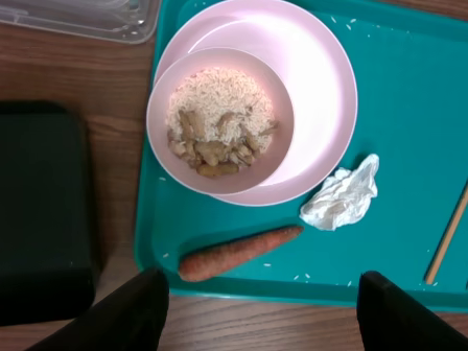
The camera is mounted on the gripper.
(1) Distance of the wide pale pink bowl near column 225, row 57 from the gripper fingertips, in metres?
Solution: It's 0.227 m.
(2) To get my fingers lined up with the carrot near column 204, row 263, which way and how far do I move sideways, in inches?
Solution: Roughly 2.2 in left.
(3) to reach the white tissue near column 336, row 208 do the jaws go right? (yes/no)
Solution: Yes.
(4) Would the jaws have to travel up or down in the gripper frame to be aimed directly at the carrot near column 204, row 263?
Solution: It's down in the gripper's frame.
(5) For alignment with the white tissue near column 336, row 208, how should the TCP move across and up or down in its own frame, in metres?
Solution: It's 0.071 m right and 0.112 m down.
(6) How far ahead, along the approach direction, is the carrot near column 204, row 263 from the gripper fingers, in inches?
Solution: That'd be 6.9 in.
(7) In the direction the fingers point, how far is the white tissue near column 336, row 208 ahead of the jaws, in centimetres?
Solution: 20.7 cm in the pointing direction.
